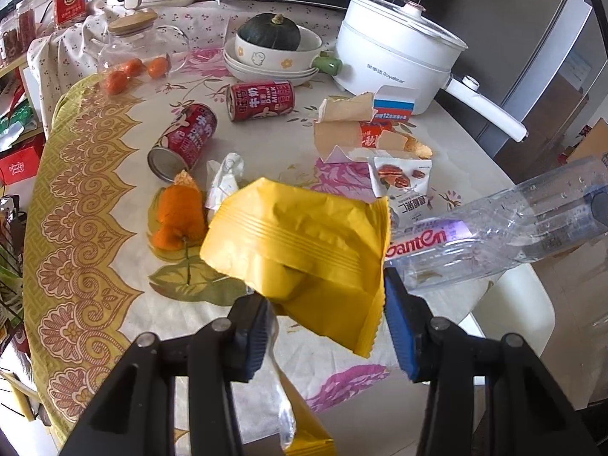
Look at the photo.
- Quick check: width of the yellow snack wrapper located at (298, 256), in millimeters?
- 52 mm
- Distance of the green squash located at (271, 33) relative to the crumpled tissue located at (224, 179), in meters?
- 0.267 m
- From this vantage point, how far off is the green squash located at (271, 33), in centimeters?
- 32.7 cm
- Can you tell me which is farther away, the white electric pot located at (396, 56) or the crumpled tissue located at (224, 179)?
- The white electric pot
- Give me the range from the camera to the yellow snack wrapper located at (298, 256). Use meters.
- 0.099 m
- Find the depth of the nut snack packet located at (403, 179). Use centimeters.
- 29.0 cm
